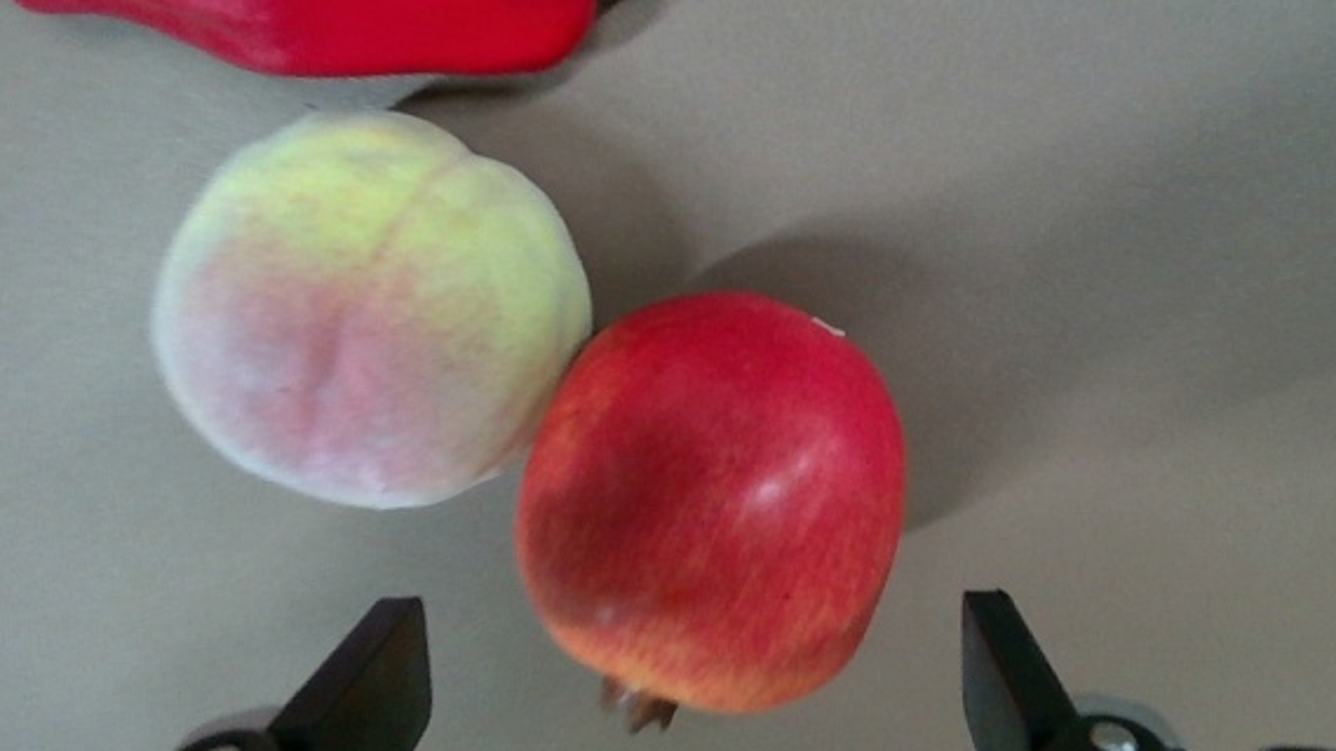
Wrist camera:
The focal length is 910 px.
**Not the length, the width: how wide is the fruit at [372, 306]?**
Something like 68 millimeters.

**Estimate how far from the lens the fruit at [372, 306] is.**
It's roughly 147 millimeters from the lens.

